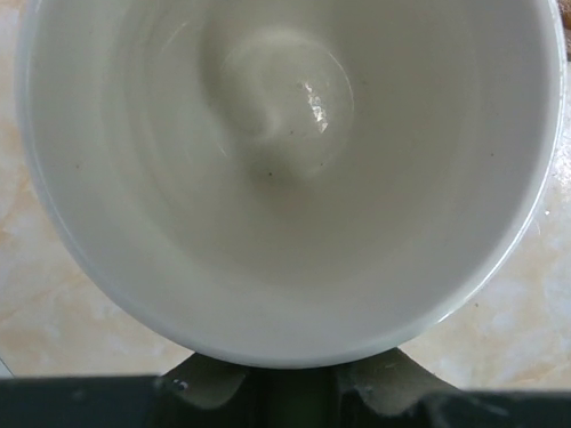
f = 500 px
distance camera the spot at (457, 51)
About 0.090 meters.
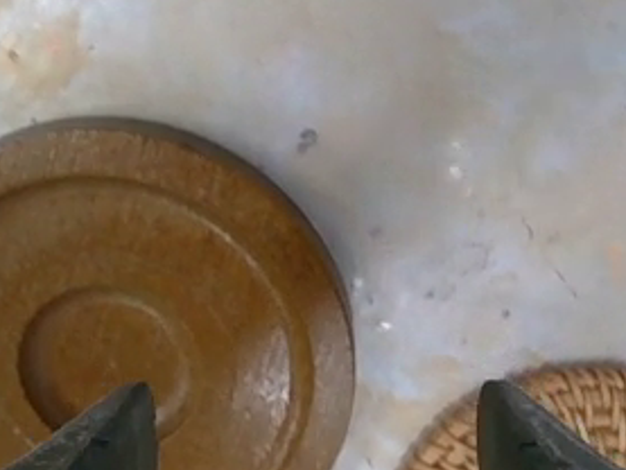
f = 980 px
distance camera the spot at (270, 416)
About 0.220 meters.
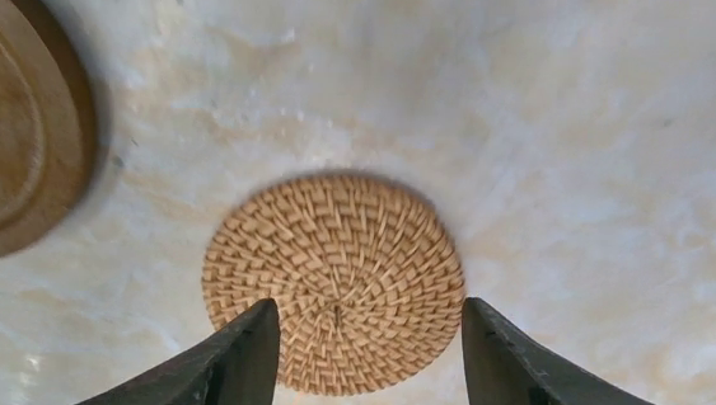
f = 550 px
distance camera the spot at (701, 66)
About 0.169 meters.
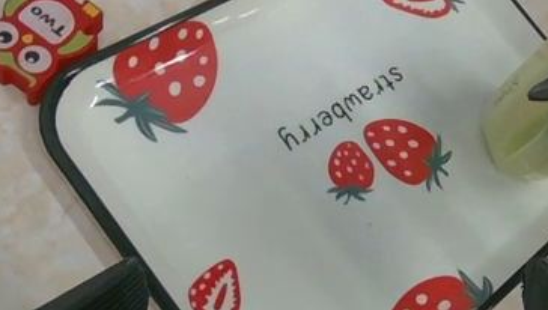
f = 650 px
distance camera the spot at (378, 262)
About 0.404 meters.
